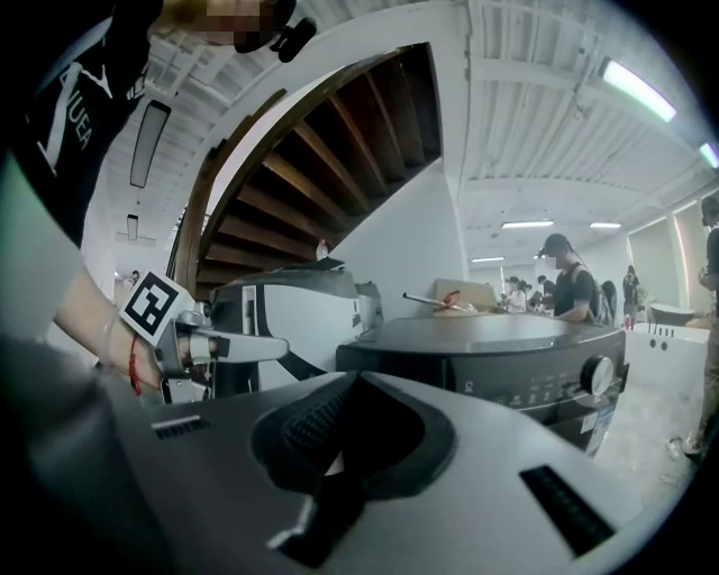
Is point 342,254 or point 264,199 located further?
point 342,254

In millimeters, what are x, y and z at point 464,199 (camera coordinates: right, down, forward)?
(1644, -1445, 2272)

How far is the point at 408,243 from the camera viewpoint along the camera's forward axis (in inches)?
67.54

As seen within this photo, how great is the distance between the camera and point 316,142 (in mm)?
900

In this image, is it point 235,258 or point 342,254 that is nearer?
point 235,258

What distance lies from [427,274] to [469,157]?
136.8 cm

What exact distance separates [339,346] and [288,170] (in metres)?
1.242

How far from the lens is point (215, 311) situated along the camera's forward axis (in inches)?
22.68

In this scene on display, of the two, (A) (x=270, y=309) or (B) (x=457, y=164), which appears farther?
(B) (x=457, y=164)

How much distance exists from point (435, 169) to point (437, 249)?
39.28 inches

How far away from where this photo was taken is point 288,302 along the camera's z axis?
545 mm

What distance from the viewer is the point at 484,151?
1422 millimetres

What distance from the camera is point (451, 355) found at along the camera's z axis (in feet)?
0.744

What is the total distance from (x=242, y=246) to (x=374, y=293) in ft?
4.104

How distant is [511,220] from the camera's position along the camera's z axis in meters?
2.699

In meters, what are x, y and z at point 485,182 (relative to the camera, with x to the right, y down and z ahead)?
(1.839, -1.589, 1.920)

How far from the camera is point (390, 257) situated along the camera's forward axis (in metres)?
1.772

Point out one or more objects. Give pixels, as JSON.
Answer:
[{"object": "round knob", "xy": [592, 377]}]
